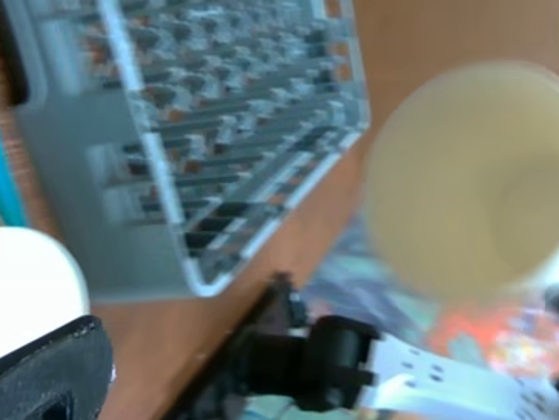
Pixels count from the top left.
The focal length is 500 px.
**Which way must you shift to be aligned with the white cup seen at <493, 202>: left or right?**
Right

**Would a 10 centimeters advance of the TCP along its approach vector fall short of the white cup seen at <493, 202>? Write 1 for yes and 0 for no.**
0

